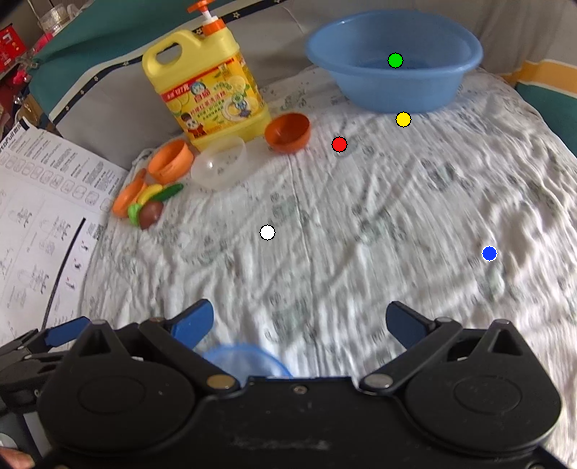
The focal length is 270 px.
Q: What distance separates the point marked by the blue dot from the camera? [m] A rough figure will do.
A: 0.20
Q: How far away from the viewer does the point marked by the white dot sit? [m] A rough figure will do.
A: 0.31
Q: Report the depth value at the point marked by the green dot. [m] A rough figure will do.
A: 0.41
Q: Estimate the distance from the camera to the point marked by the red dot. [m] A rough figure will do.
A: 0.35
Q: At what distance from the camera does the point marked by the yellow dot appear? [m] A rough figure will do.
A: 0.33
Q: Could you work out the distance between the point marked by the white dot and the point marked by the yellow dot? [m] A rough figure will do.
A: 0.24
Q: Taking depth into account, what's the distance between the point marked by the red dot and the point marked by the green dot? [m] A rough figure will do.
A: 0.26
